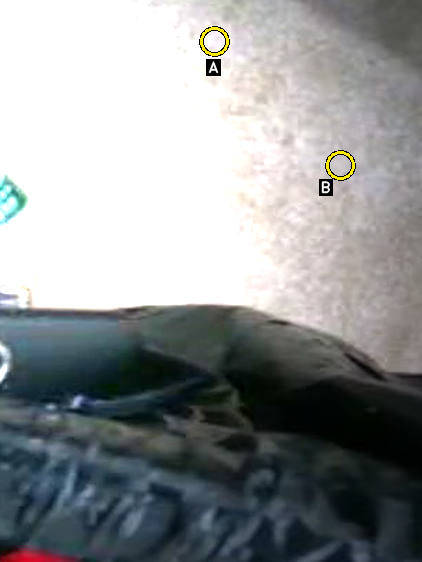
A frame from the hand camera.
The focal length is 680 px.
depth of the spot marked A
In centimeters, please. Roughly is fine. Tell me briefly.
About 53 cm from the camera.
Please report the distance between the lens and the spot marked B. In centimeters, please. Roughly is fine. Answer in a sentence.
It's about 63 cm away.
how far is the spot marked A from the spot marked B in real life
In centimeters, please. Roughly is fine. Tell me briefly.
About 15 cm apart.
